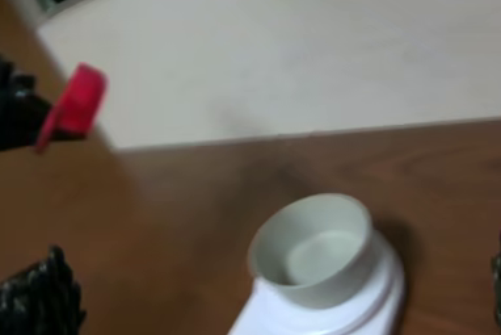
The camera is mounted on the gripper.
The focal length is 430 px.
In the gripper's forward direction, the gap from the tips to the white scale near (285, 334) measures 20.6 centimeters.
The horizontal and vertical correction to target the white scale near (285, 334) is 0.9 centimeters to the right and 26.5 centimeters down.
